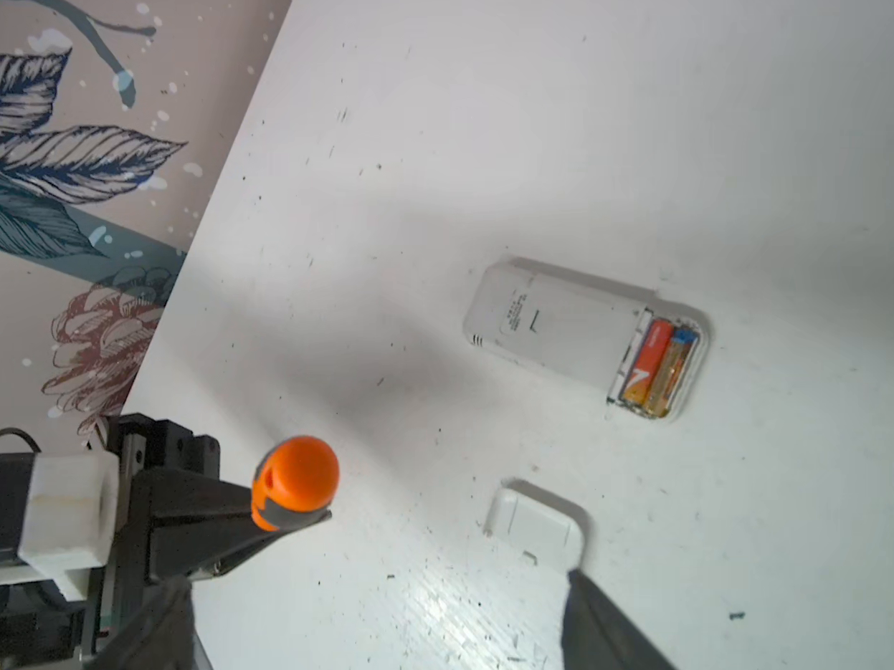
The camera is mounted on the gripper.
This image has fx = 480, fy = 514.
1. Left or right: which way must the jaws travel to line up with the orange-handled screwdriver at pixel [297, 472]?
left
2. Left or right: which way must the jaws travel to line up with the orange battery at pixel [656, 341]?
right
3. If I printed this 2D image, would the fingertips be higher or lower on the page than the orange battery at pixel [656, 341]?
lower
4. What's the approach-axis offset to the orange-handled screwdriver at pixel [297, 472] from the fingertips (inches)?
1.8 inches
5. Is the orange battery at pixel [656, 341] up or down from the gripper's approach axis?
down
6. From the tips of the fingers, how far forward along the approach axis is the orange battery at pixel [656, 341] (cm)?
15.2 centimeters
